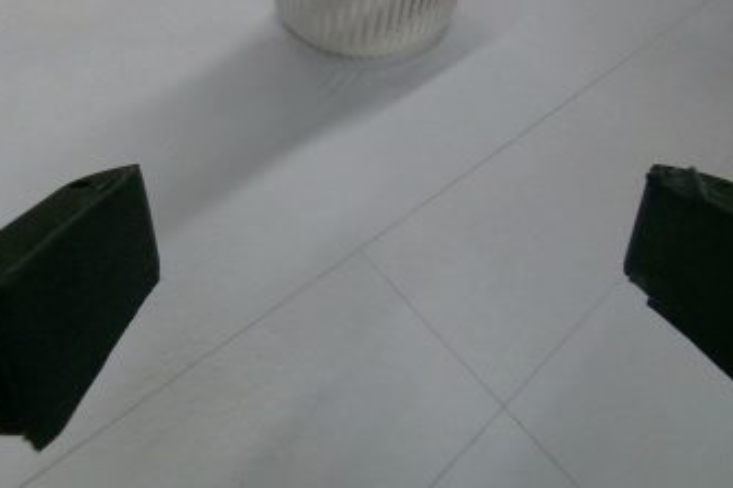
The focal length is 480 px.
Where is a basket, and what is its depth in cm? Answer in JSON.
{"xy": [368, 5], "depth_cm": 26.1}
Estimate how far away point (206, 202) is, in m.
0.230
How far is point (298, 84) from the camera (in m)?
0.280
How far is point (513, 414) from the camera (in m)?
0.196
